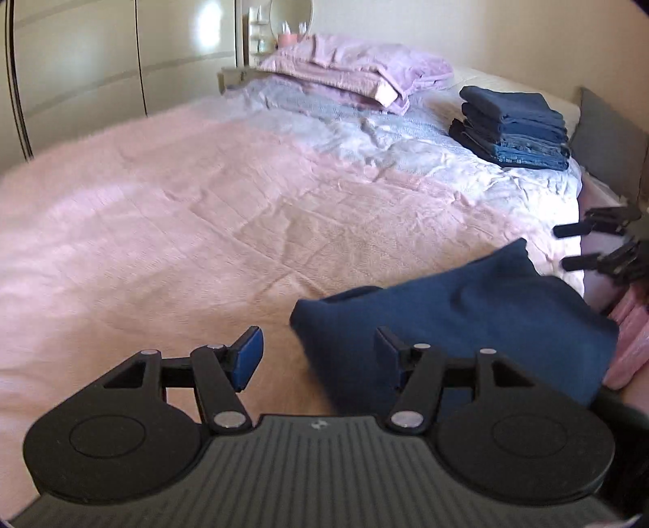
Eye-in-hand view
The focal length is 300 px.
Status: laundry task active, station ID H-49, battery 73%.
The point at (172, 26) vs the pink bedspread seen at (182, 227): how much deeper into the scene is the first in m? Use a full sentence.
The offset in depth of the point at (172, 26) relative to the pink bedspread seen at (182, 227) is 0.983 meters.
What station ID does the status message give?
Station H-49
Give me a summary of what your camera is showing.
Your black gripper is in the foreground, facing a bed with a pink cover and a patterned sheet. A navy blue cloth lies near the gripper, with a stack of folded dark clothes and a pile of lilac fabric further back. Glossy cream panels stand behind the bed, and another black gripper reaches in from the right.
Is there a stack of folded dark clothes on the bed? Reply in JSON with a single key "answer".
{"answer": "yes"}
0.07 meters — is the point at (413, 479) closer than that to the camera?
yes
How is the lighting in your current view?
The room is well lit, with a bright reflection on the glossy cabinet panels.
